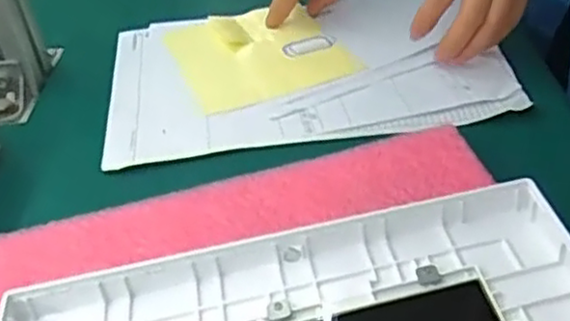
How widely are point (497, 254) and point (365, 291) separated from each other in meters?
0.067

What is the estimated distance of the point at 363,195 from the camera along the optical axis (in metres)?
0.399

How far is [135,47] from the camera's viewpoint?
616mm

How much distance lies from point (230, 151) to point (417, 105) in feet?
0.441

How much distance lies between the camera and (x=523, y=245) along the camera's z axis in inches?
13.11

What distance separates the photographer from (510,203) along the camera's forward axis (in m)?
0.350

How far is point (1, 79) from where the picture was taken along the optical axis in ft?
1.814

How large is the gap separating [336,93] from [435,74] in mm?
80

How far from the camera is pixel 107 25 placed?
676 millimetres

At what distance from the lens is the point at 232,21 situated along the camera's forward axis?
61.9 centimetres

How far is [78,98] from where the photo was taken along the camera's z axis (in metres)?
0.562

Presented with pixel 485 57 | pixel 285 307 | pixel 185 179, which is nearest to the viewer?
pixel 285 307

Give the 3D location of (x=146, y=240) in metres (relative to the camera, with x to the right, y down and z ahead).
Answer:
(-0.072, 0.041, 0.391)

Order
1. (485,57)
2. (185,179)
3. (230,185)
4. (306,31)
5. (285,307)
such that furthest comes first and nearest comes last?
(306,31), (485,57), (185,179), (230,185), (285,307)

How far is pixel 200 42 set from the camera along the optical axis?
0.606 metres

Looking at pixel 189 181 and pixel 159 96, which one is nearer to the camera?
pixel 189 181

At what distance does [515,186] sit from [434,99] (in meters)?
0.157

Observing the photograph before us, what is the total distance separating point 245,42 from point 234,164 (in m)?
0.159

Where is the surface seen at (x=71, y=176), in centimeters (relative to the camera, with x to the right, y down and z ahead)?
(-13.5, 0.9, 48.0)

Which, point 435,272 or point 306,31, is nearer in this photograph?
point 435,272

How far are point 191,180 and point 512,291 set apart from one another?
0.766ft

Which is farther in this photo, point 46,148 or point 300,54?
point 300,54

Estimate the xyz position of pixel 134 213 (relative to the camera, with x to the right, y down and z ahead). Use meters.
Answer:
(-0.081, 0.028, 0.408)
